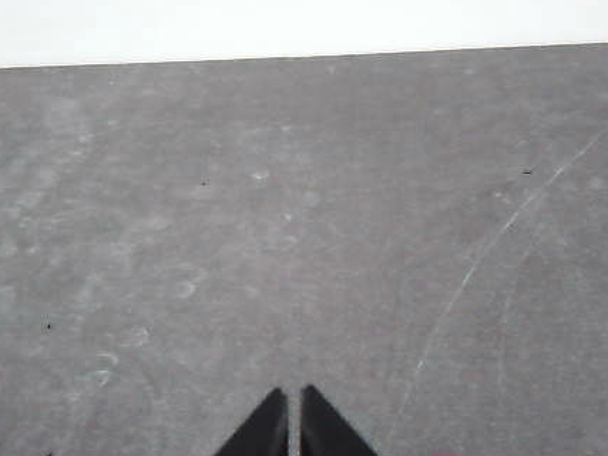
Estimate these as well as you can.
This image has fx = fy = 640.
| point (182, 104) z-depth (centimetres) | 58 |
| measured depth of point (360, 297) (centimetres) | 33 |
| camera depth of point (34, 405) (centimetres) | 28 |
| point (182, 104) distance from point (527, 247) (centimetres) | 34 |
